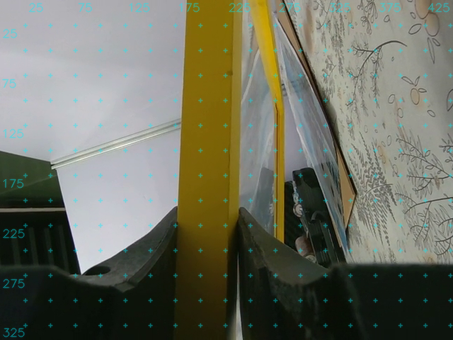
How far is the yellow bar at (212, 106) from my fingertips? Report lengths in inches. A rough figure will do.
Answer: 2
